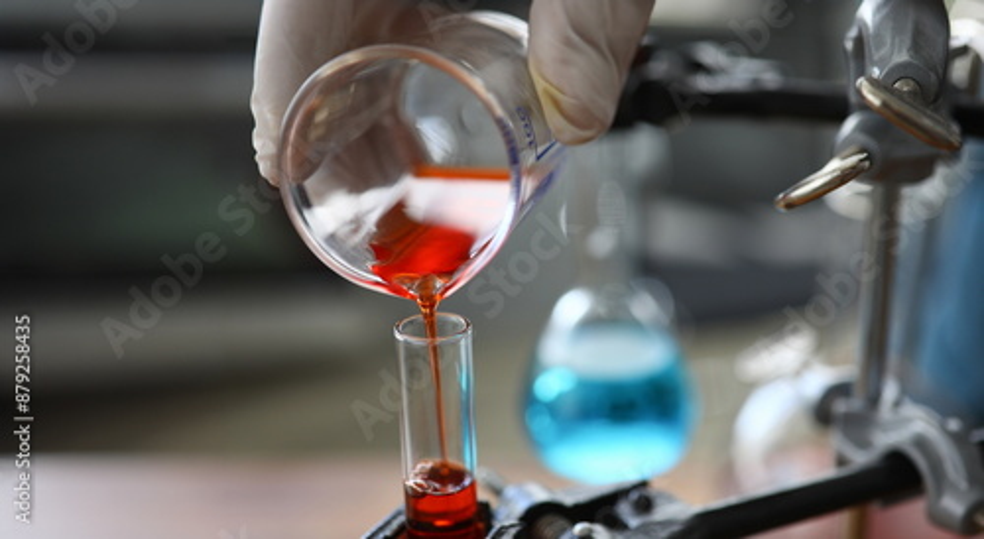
How far is the metal stand rod at <878, 292> from me, looking through this camera? -> ~535mm
